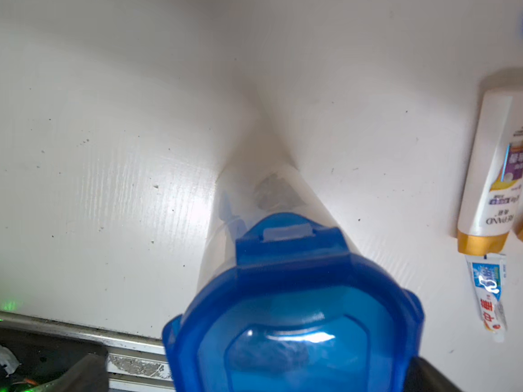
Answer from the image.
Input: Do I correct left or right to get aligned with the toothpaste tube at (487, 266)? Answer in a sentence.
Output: To line up with the toothpaste tube at (487, 266), the gripper must shift right.
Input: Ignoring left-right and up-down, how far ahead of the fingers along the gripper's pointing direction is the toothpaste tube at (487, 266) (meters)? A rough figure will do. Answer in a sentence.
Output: Along the gripper's pointing direction, the toothpaste tube at (487, 266) lies ahead of the fingertips by 0.15 meters.
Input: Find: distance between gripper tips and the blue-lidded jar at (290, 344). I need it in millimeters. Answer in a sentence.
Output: Measured at the fingertips, my distance to the blue-lidded jar at (290, 344) is 16 millimeters.
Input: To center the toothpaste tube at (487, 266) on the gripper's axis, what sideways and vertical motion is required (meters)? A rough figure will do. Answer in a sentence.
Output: It's 0.20 meters to the right and 0.08 meters down in the gripper's frame.
